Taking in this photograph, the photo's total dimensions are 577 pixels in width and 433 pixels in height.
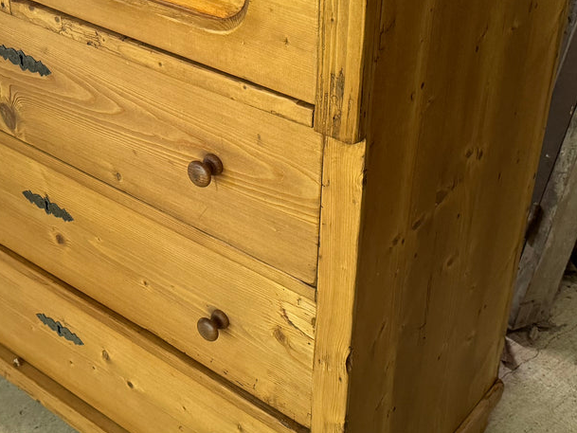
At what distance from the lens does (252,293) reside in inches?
54.3

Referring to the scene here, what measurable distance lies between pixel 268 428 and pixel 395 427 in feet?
0.77

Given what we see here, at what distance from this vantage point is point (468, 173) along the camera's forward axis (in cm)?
145

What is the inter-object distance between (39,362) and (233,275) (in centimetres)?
73

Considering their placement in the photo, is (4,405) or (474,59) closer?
(474,59)

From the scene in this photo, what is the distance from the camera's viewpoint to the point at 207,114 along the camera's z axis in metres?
1.24

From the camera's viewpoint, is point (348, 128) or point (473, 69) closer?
point (348, 128)

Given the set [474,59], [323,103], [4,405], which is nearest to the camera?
[323,103]

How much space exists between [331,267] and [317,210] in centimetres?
8

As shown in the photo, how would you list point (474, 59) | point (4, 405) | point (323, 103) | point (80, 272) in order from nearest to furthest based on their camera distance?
point (323, 103)
point (474, 59)
point (80, 272)
point (4, 405)

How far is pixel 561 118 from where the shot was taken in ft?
7.12

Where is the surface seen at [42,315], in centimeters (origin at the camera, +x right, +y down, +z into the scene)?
(-47, 19, 183)

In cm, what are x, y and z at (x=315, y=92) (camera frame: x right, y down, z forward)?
(3, -14, 109)

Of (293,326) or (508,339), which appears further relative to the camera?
(508,339)

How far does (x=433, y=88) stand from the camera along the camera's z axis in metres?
1.22

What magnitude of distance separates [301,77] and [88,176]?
531 millimetres

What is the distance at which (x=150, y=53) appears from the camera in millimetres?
1245

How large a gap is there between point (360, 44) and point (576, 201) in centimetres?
135

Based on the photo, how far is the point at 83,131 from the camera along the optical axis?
4.74 feet

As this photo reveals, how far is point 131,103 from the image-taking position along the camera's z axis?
134 centimetres

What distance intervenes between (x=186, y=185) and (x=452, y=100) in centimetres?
38

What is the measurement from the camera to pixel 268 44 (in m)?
1.10

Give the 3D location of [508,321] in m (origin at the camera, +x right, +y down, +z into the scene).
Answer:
(0.48, 0.23, 2.16)
